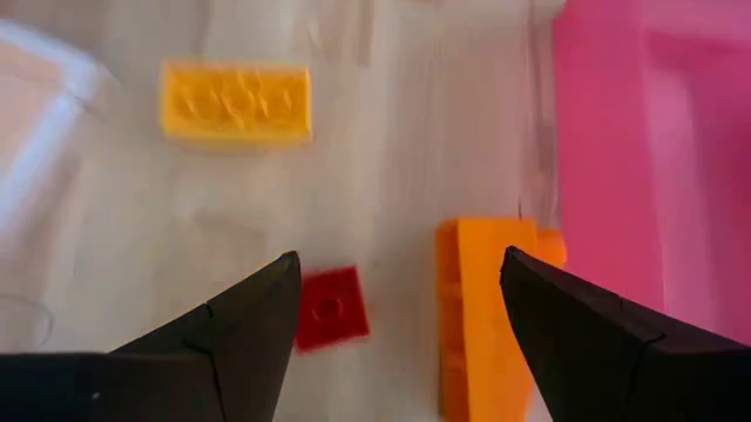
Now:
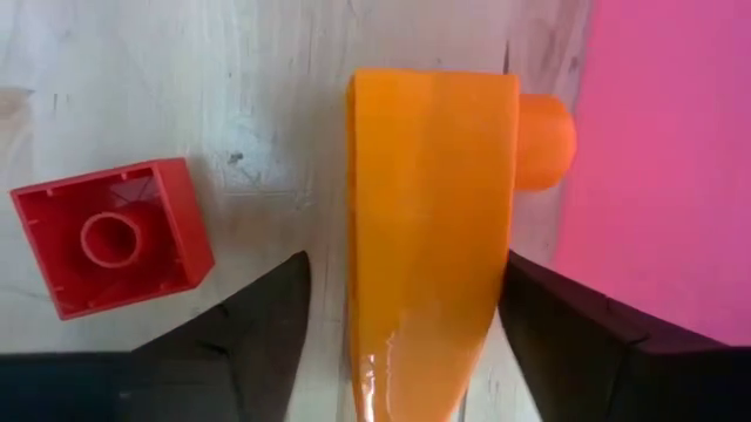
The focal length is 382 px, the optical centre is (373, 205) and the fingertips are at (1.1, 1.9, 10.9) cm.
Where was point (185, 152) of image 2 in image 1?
[352, 262]
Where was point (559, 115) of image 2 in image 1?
[557, 237]
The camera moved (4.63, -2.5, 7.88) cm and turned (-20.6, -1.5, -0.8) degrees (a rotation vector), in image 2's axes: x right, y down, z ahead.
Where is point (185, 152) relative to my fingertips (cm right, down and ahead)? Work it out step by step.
Match in image 1: (352, 262)
Lens distortion: small
Corrected for the turn = (352, 262) rotated by (20.6, 1.5, 0.8) degrees = (362, 123)
Shift in x = 362 - 185 = 177 px
Pixels from centre = 362 - 373 = -11 px
Depth = (focal length * move right - pixels from centre * move ahead) / shift = (382 * 4.63 - (-11) * 7.88) / 177 = (1768.66 - (-86.68)) / 177 = 1855.34 / 177 = 10.5 cm
Right of the camera = (x - centre x) * depth / focal length = (185 - 373) * 10.5 / 382 = -5.2 cm
Down from the camera = (y - centre y) * depth / focal length = (152 - 205) * 10.5 / 382 = -1.5 cm
Offset = (right, down, depth) - fingertips = (-5.2, -1.5, 10.5) - (1.1, 1.9, 10.9) = (-6.3, -3.4, -0.4) cm
Would the fingertips close on that exact spot? no
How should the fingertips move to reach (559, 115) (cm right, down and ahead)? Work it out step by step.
Match in image 1: (557, 237)
Lens distortion: small, but the shift is too small to rely on once the turn is undone
Depth: about 9.4 cm
Right of the camera = (x - centre x) * depth / focal length = (559 - 373) * 9.4 / 382 = 4.6 cm
Down from the camera = (y - centre y) * depth / focal length = (115 - 205) * 9.4 / 382 = -2.2 cm
Offset = (right, down, depth) - fingertips = (4.6, -2.2, 9.4) - (1.1, 1.9, 10.9) = (3.5, -4.1, -1.5) cm
Would the fingertips close on that exact spot? no
